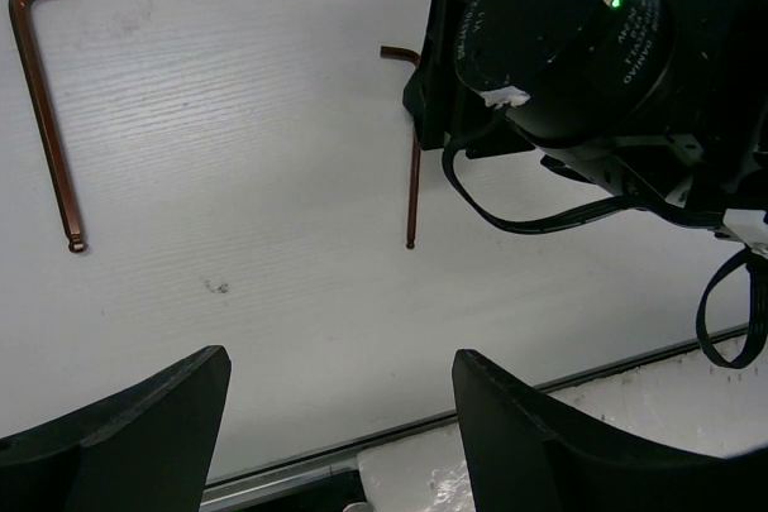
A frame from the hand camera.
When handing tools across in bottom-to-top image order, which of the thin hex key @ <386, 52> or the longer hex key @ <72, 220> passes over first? the longer hex key
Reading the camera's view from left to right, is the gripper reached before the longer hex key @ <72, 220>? no
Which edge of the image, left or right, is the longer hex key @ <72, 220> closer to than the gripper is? left
